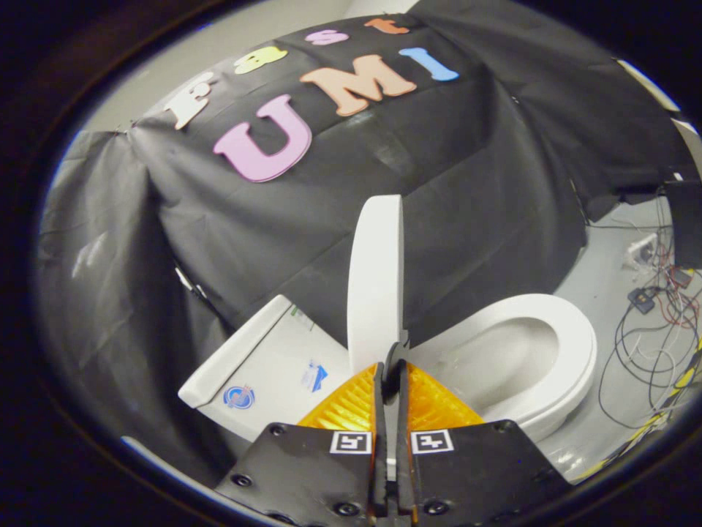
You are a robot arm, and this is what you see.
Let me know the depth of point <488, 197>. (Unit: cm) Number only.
71.9
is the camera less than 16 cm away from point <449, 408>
Yes.
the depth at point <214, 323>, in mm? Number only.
617
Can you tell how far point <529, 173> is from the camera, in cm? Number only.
71.1
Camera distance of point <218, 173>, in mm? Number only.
655
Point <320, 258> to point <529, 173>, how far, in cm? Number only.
90.2
